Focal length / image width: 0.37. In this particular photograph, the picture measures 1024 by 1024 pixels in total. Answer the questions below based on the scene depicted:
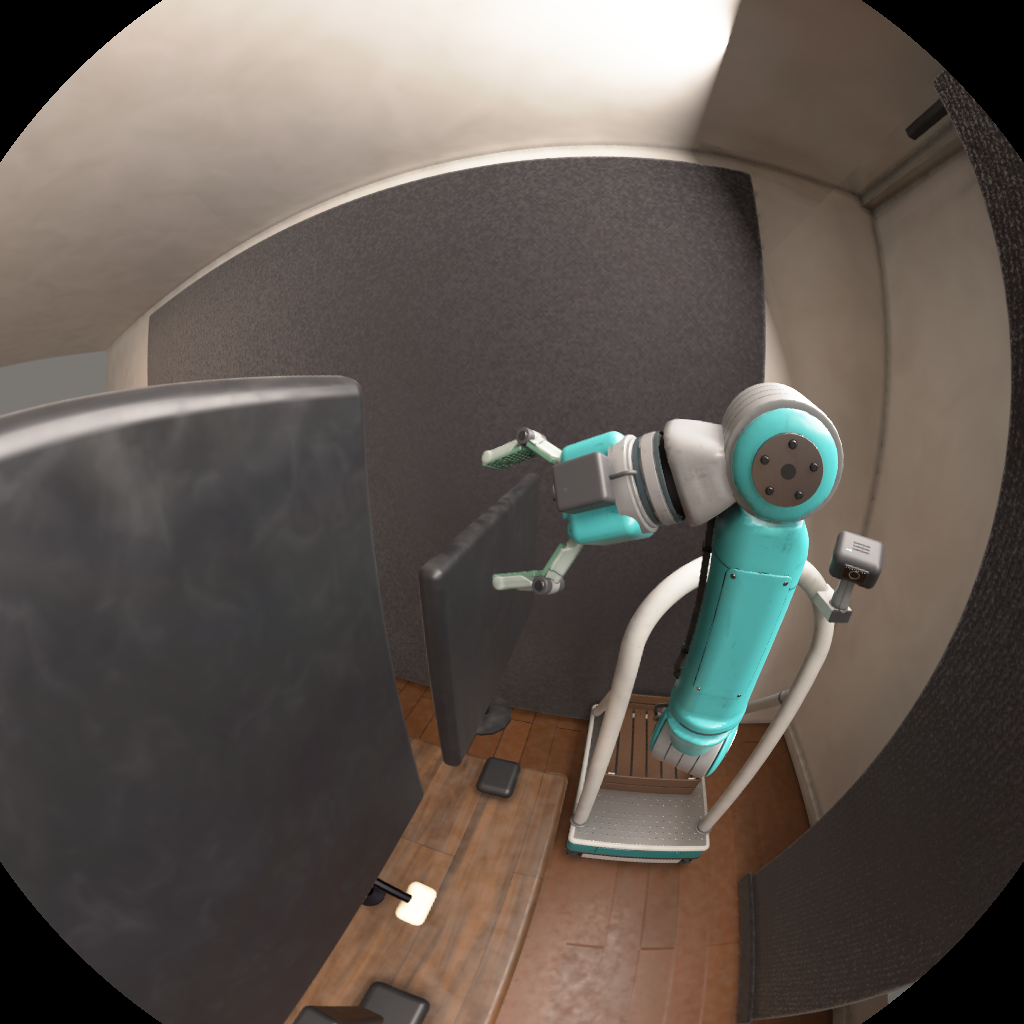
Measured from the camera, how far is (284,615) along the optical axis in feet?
0.526

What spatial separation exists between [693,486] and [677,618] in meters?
1.559

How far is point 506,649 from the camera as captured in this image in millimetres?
666

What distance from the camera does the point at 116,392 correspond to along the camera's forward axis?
0.073 metres

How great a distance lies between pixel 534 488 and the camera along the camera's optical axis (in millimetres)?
761

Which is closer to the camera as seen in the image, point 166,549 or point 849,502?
point 166,549

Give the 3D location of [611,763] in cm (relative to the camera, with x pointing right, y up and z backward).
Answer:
(44.2, -111.8, -136.0)

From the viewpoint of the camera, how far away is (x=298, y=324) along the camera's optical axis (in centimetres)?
161.0

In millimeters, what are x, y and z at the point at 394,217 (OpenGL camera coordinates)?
(-555, 1390, -1319)

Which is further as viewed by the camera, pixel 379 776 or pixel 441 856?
pixel 441 856

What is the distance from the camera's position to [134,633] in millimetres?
79

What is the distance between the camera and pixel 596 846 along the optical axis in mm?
987

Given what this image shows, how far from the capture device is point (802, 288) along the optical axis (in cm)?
106.2

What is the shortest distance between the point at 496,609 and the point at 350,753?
37.0cm

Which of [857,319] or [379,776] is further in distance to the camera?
[857,319]

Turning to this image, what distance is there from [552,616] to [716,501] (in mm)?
1578

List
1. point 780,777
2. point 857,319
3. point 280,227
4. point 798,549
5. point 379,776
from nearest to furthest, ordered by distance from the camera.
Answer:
point 798,549 < point 379,776 < point 857,319 < point 780,777 < point 280,227

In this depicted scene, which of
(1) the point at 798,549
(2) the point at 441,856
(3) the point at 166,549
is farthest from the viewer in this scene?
(2) the point at 441,856

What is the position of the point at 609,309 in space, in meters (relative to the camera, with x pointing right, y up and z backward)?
(0.371, 0.771, -1.247)

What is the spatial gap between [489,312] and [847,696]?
2.415m

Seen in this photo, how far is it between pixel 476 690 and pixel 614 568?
1150 mm

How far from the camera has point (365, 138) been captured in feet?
3.187

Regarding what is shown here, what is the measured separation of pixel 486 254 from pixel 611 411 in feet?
2.756
